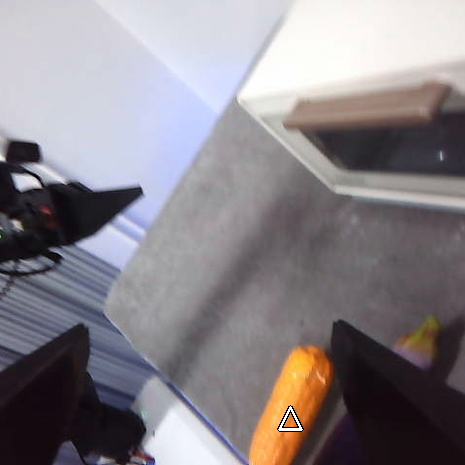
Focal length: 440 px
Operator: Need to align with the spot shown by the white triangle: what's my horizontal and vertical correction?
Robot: Aiming the tool tip at the spot shown by the white triangle without moving forward requires 7.2 cm to the right and 22.8 cm down.
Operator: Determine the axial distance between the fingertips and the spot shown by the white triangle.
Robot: Moving straight along its axis, the tool tip reaches the level of the spot shown by the white triangle after 20.3 cm.
